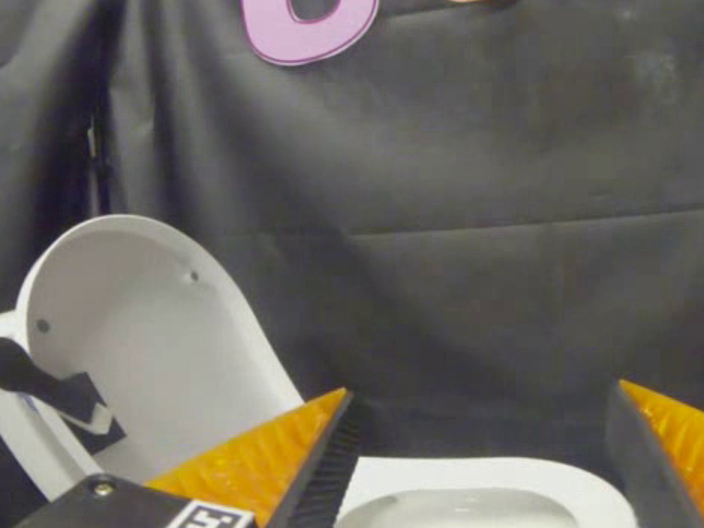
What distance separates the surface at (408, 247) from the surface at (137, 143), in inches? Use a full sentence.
The 3D distance between the surface at (408, 247) and the surface at (137, 143) comes to 19.6 inches.
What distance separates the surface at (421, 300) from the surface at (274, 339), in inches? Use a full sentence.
The 3D distance between the surface at (421, 300) and the surface at (274, 339) comes to 11.5 inches.
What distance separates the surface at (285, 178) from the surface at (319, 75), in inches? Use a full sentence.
The 3D distance between the surface at (285, 178) and the surface at (319, 75) comes to 7.5 inches.
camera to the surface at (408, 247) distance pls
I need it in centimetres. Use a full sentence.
The camera is separated from the surface at (408, 247) by 71.4 centimetres.
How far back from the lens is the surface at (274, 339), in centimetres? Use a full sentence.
The range from the camera to the surface at (274, 339) is 86.3 centimetres.
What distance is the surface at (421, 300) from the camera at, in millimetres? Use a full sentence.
The surface at (421, 300) has a depth from the camera of 728 millimetres.
